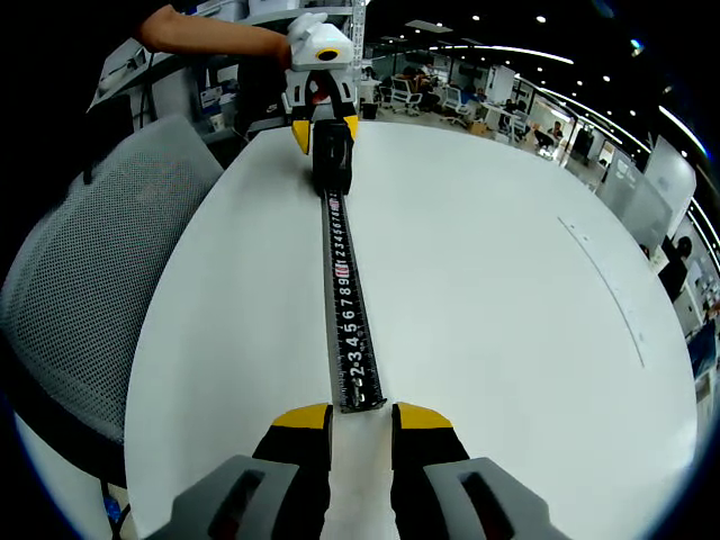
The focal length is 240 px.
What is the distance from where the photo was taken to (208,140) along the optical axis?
0.801m

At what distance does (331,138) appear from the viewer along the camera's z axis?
22.6 cm

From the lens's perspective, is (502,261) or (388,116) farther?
(388,116)

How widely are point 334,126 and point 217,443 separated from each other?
0.309 meters

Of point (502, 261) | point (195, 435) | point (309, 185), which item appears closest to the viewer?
point (195, 435)

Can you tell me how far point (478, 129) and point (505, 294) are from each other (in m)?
4.458

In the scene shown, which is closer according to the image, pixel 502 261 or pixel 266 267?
pixel 266 267

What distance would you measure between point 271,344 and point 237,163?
0.368 meters

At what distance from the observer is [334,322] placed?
0.154m

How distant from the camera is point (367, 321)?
6.18 inches

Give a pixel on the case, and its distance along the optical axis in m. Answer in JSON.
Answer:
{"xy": [334, 158], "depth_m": 0.237}

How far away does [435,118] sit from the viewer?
333.9 centimetres

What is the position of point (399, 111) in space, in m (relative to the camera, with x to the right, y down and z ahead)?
(0.669, -3.117, 3.368)

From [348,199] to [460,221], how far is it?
0.134m

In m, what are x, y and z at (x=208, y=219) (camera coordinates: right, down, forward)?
(-0.186, -0.081, 0.238)

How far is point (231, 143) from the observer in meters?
0.868

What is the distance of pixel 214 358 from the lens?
0.140 meters

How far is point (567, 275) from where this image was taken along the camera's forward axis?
21.9 centimetres
